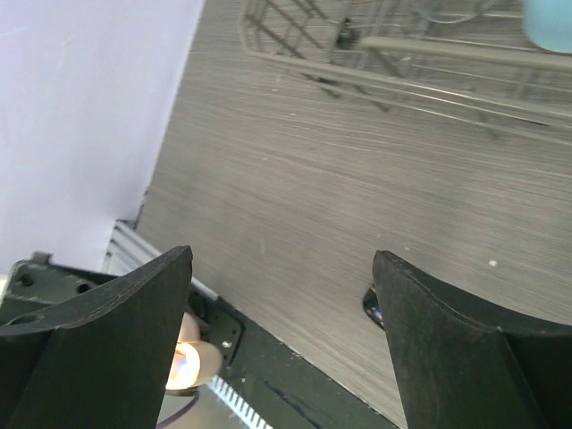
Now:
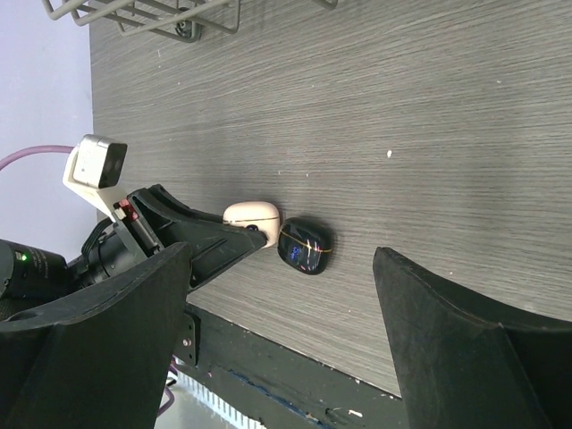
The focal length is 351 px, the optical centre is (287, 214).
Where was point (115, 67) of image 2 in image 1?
[220, 67]
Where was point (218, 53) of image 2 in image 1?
[346, 108]
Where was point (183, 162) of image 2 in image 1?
[274, 184]
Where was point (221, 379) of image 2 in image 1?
[253, 387]
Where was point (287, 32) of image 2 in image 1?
[426, 125]
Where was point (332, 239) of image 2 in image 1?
hidden
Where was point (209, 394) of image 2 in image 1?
[233, 395]
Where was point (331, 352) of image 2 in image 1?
[380, 399]
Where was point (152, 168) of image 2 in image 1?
[234, 175]
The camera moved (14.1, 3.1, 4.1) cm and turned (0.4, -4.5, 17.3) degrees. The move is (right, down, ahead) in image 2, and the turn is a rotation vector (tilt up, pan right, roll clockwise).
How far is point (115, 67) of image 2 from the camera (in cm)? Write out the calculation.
In image 1: (220, 67)
Lens distortion: small
Without the rotation = (220, 67) rotated by (-0.4, 4.5, -17.3) degrees = (209, 94)
Shift in x = 209 − 115 = 94 px
Pixels from centre = 209 − 287 = -78 px
Depth = (focal length × move right − pixels from centre × move ahead) ÷ shift = (351 × 14.1 − (-78) × 4.1) ÷ 94 = (4949.1 − (-319.8)) ÷ 94 = 5268.9 ÷ 94 = 56.1 cm
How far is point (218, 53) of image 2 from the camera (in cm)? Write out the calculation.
In image 1: (346, 108)
Lens distortion: small
Without the rotation = (346, 108) rotated by (-0.4, 4.5, -17.3) degrees = (340, 92)
Shift in x = 340 − 218 = 122 px
Pixels from centre = 340 − 287 = 53 px
Depth = (focal length × move right − pixels from centre × move ahead) ÷ shift = (351 × 14.1 − 53 × 4.1) ÷ 122 = (4949.1 − 217.3) ÷ 122 = 4731.8 ÷ 122 = 38.8 cm
